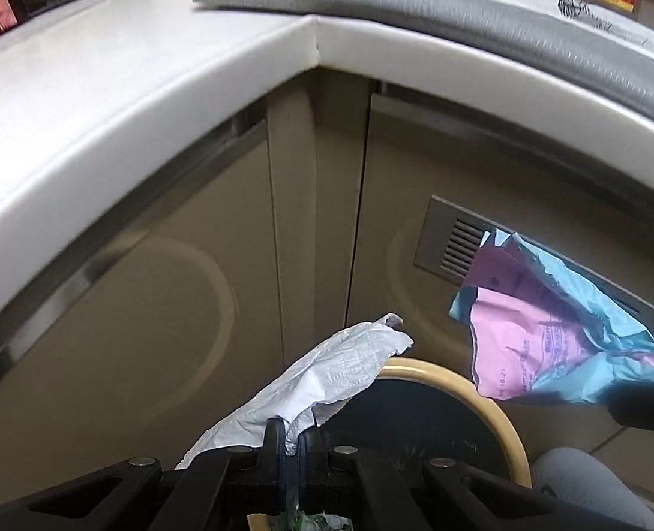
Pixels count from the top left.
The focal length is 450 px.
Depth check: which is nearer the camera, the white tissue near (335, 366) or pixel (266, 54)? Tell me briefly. Should be the white tissue near (335, 366).
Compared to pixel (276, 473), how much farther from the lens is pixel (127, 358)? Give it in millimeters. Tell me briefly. 162mm more distance.
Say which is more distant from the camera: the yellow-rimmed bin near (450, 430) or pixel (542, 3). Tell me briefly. the yellow-rimmed bin near (450, 430)
